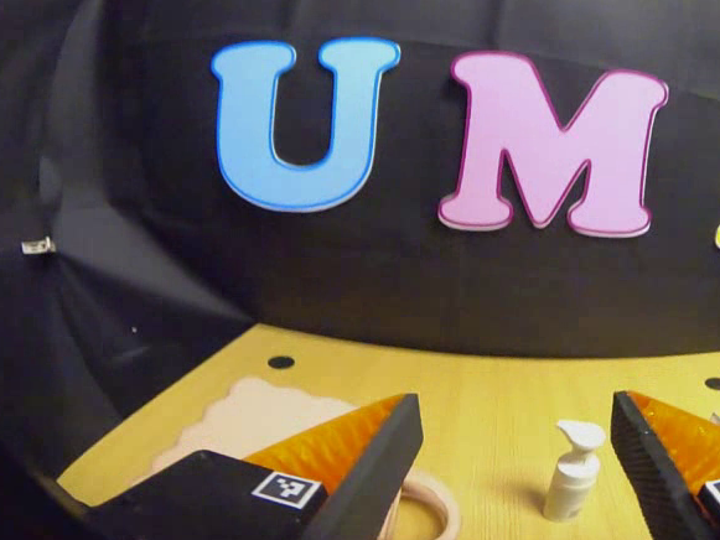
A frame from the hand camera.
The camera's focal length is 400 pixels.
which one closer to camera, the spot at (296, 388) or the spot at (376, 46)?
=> The spot at (376, 46).
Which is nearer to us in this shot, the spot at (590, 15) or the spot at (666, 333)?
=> The spot at (590, 15).
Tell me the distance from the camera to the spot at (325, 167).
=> 64.9cm.
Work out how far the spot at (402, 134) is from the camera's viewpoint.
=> 59.8cm.
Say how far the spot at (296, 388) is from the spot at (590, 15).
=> 88.3cm.
